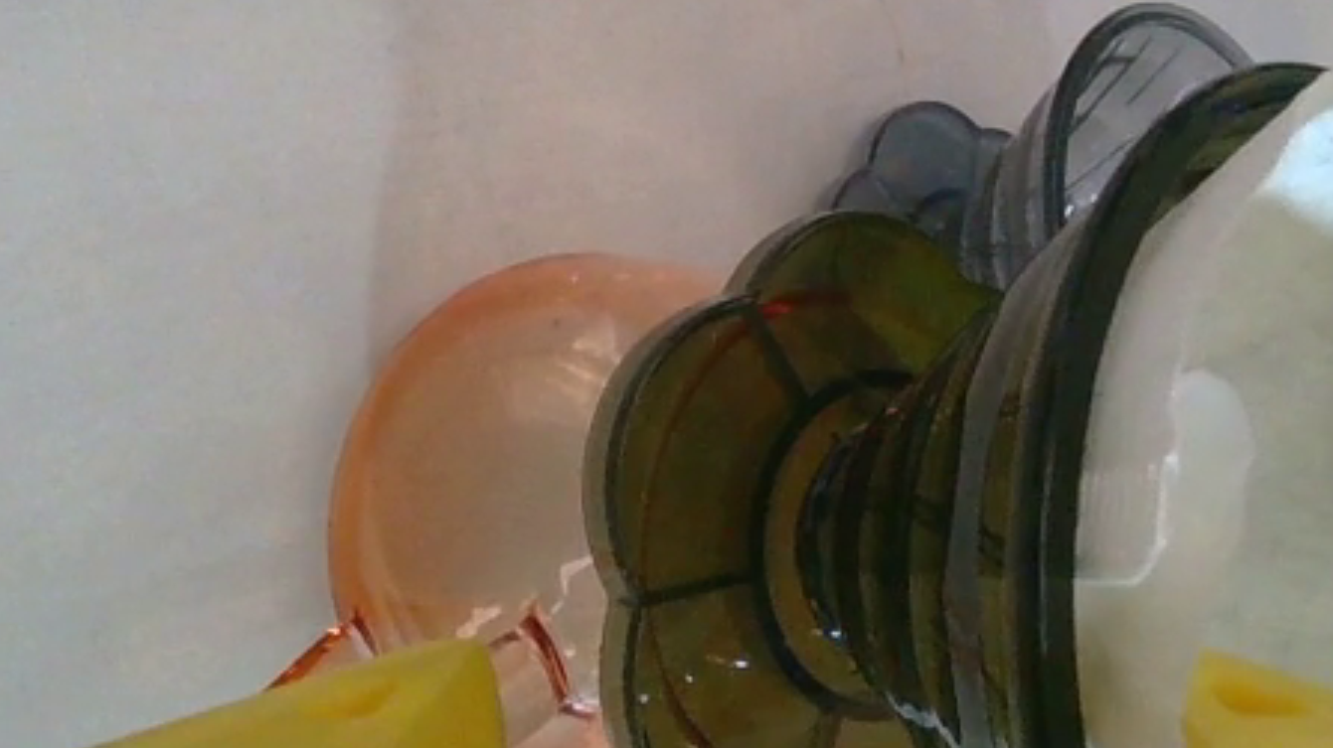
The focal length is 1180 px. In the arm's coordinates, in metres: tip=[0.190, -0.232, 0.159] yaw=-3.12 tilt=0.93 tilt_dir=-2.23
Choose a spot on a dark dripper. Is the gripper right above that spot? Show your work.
Dark dripper: at (812, 537)
Going straight down, the gripper lands at: (266, 613)
Offset right in the image ~ 0.041 m
Offset up in the image ~ 0.012 m
Image right, in the arm's axes = (cos(yaw), sin(yaw)) = (cos(-3.12), sin(-3.12)) = (-1.000, -0.022)
Image up, in the arm's axes = (-sin(yaw), cos(yaw)) = (0.022, -1.000)
Move = offset right * image right + offset up * image up = 0.041 * (-1.000, -0.022) + 0.012 * (0.022, -1.000) = (-0.041, -0.013) m
Target = tip + move = (0.190, -0.232) + (-0.041, -0.013) = (0.149, -0.245) m
Distance to move = sqrt((-0.041)**2 + (-0.013)**2) = 0.043 m
Lined up (within 0.02 m)? 0.043 >= 0.02, so no
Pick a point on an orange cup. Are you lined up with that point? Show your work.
Orange cup: at (469, 448)
Going straight down, the gripper lands at: (266, 613)
Offset right in the image ~ 0.034 m
Offset up in the image ~ 0.029 m
Image right, in the arm's axes = (cos(yaw), sin(yaw)) = (cos(-3.12), sin(-3.12)) = (-1.000, -0.022)
Image up, in the arm's axes = (-sin(yaw), cos(yaw)) = (0.022, -1.000)
Move = offset right * image right + offset up * image up = 0.034 * (-1.000, -0.022) + 0.029 * (0.022, -1.000) = (-0.033, -0.030) m
Target = tip + move = (0.190, -0.232) + (-0.033, -0.030) = (0.157, -0.262) m
Distance to move = sqrt((-0.033)**2 + (-0.030)**2) = 0.045 m
Lined up (within 0.02 m)? 0.045 >= 0.02, so no
